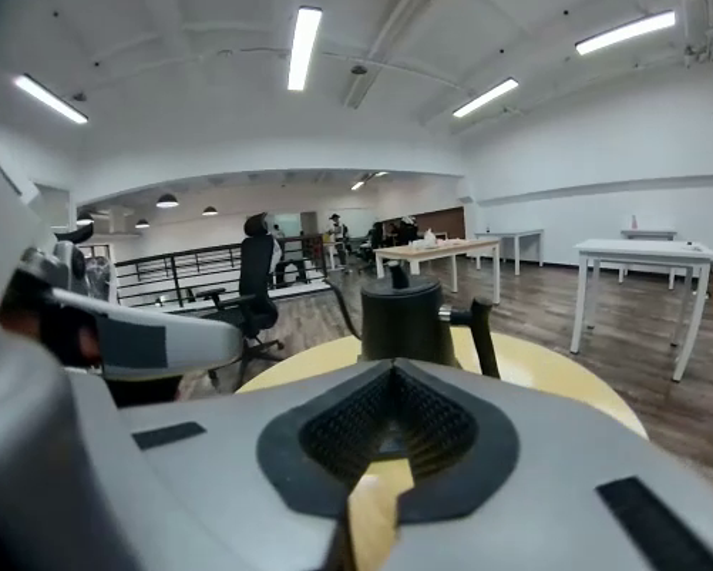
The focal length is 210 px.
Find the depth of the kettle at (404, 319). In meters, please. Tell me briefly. About 0.27 m.
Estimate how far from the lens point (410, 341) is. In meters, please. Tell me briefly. Approximately 0.27 m.
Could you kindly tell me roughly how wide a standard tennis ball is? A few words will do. About 6.7 centimetres
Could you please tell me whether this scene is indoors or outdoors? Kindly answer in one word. Indoors
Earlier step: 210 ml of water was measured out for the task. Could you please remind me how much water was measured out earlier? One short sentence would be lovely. 210 ml of water was measured out.
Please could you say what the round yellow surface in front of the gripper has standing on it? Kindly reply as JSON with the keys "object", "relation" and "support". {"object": "black kettle", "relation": "on", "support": "round yellow table"}
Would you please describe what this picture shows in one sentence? A grey gripper faces a black kettle on a round yellow table in a large white-walled room with office chairs, other tables and a dark railing.
